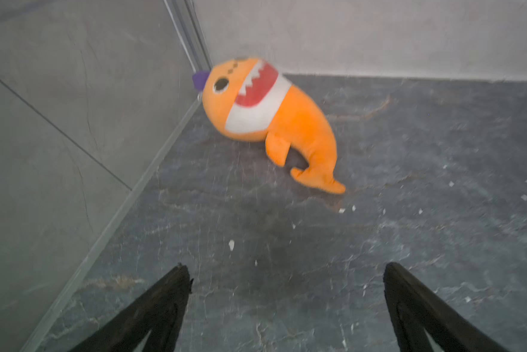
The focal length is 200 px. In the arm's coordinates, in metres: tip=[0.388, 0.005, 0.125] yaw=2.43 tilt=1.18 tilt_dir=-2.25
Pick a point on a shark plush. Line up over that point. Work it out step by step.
Shark plush: pixel (271, 117)
Spot straight below the gripper: (296, 311)
Gap right in the picture ≈ -0.023 m
Gap up in the picture ≈ 0.182 m
Picture right, in the arm's axes = (cos(yaw), sin(yaw)) = (cos(2.43), sin(2.43)) = (-0.757, 0.653)
Picture up, in the arm's axes = (-sin(yaw), cos(yaw)) = (-0.653, -0.757)
Move = gap right * picture right + gap up * picture up = -0.023 * (-0.757, 0.653) + 0.182 * (-0.653, -0.757) = (-0.101, -0.153) m
New position = tip + move = (0.388, 0.005) + (-0.101, -0.153) = (0.287, -0.148) m
Length of the move = sqrt((-0.101)^2 + (-0.153)^2) = 0.183 m
Lined up to begin with (within 0.02 m)? 0.183 >= 0.02, so no
